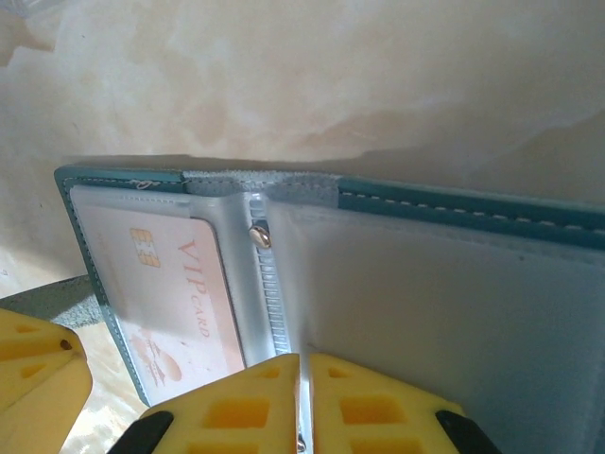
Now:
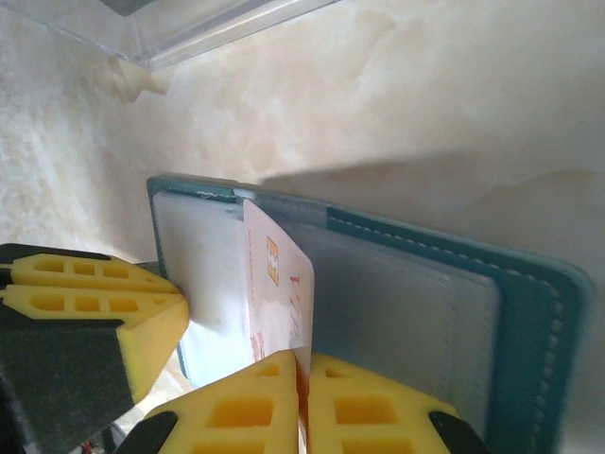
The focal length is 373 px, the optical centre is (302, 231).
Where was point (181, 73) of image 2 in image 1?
[72, 16]
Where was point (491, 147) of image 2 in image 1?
[537, 77]
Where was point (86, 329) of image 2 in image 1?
out of view
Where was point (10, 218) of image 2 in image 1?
out of view
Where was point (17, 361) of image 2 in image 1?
out of view
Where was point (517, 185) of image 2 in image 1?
[573, 125]
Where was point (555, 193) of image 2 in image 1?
out of view
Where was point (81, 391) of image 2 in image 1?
out of view
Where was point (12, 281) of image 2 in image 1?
out of view
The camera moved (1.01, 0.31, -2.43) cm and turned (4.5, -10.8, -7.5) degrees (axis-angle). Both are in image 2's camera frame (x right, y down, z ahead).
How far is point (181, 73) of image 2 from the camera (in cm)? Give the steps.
In image 1: (72, 16)
Lens distortion: small
Corrected for the turn = (72, 16) rotated by (-4.5, 10.8, 7.5) degrees = (190, 49)
Shift in y = 49 - 73 = -24 px
Pixels from centre = 49 - 231 = -182 px
Depth = (focal length · move down - pixels from centre · move ahead) / shift = (373 · 0.31 - (-182) · (-2.43)) / (-24) = (115.63 - 442.26) / (-24) = -326.63 / (-24) = 13.6 cm
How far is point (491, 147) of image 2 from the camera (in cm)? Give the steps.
In image 1: (537, 77)
Lens distortion: small
Corrected for the turn = (537, 77) rotated by (-4.5, 10.8, 7.5) degrees = (661, 129)
Shift in x = 661 - 491 = 170 px
Pixels from centre = 661 - 302 = 359 px
Depth = (focal length · move right - pixels from centre · move ahead) / shift = (373 · 1.01 - 359 · (-2.43)) / 170 = (376.73 - (-872.37)) / 170 = 1249.1 / 170 = 7.3 cm
